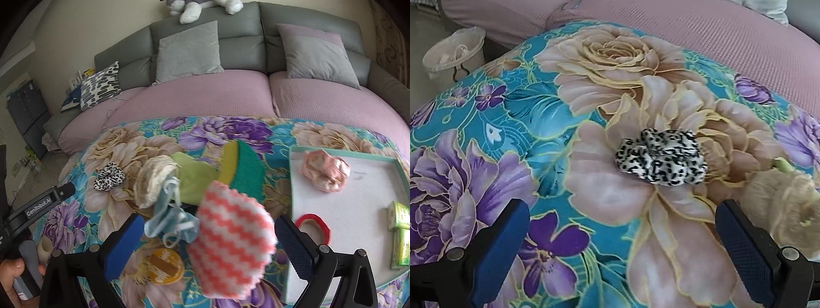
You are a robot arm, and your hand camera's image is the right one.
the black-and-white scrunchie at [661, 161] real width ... 4.9 centimetres.
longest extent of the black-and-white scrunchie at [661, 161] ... 8.4 centimetres.
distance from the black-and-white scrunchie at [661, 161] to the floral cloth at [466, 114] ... 22.7 centimetres.
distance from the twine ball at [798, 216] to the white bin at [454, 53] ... 98.4 centimetres.
